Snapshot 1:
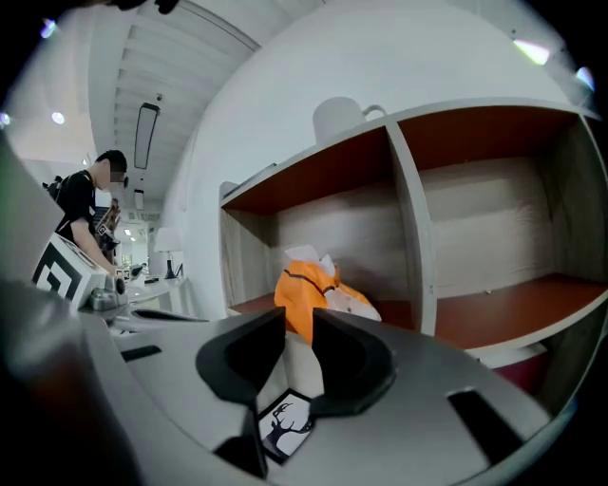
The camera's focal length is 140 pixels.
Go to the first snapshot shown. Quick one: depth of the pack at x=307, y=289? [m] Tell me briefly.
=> Looks like 0.148 m.
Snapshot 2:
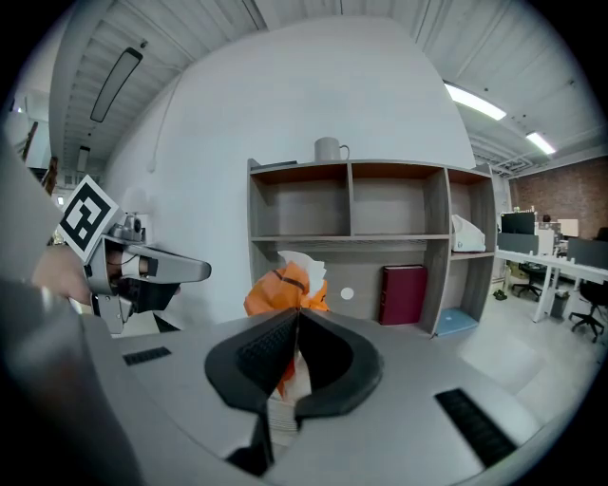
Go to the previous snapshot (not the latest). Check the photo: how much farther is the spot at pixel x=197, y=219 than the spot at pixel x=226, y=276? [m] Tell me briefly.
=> 0.475 m farther.
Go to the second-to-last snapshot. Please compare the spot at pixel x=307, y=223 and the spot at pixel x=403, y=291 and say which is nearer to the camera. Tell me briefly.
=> It looks like the spot at pixel x=403, y=291 is nearer.
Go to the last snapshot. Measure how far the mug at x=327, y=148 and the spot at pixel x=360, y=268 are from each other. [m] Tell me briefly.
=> Looks like 0.426 m.
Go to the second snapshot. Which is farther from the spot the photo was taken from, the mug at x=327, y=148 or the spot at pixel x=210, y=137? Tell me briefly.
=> The spot at pixel x=210, y=137 is farther.
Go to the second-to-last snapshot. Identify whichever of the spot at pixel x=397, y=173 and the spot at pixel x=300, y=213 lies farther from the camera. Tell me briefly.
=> The spot at pixel x=300, y=213 is the more distant one.
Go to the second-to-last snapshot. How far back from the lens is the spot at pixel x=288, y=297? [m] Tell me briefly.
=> Around 0.174 m.
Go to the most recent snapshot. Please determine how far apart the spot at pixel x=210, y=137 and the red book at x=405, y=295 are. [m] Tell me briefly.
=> About 1.150 m, straight-line.
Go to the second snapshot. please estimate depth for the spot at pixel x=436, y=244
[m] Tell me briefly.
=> Roughly 0.380 m from the viewpoint.
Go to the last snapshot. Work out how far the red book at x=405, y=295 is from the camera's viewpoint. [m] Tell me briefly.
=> Around 0.435 m.
